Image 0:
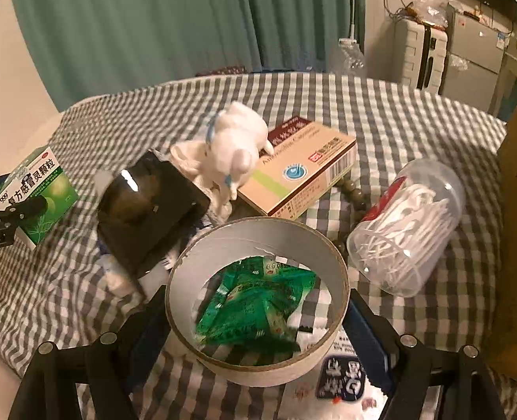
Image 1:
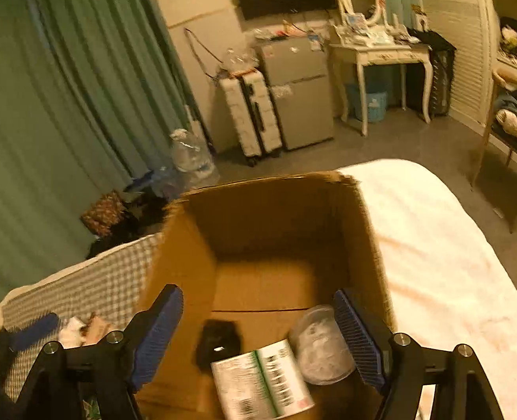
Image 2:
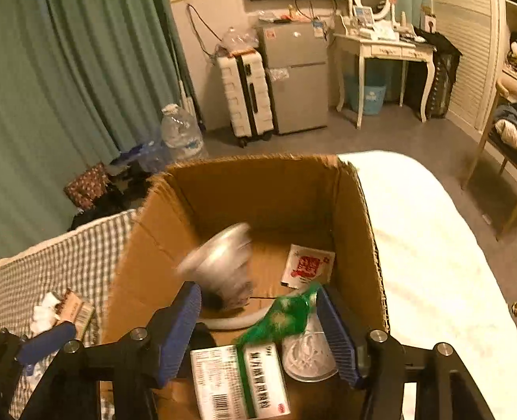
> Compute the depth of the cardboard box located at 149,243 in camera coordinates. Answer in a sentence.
The cardboard box located at 149,243 is at a depth of 24.3 centimetres.
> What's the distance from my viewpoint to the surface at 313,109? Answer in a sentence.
The surface at 313,109 has a depth from the camera of 154.9 centimetres.
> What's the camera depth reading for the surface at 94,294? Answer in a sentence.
Relative to the camera, the surface at 94,294 sits at a depth of 34.5 centimetres.
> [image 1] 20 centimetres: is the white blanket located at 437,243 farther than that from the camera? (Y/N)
Y.
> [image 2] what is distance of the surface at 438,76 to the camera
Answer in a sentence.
The surface at 438,76 appears at a camera distance of 131.8 centimetres.
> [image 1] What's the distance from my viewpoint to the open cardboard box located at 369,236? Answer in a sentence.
The camera sees the open cardboard box located at 369,236 at a depth of 21.7 centimetres.
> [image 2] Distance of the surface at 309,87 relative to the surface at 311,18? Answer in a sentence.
The direct distance between the surface at 311,18 and the surface at 309,87 works out to 55.0 centimetres.
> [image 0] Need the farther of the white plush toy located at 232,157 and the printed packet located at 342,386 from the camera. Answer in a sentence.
Between the white plush toy located at 232,157 and the printed packet located at 342,386, the more distant from the lens is the white plush toy.
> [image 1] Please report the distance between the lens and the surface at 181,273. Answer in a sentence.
Judging by eye, the surface at 181,273 is 29.6 centimetres from the camera.
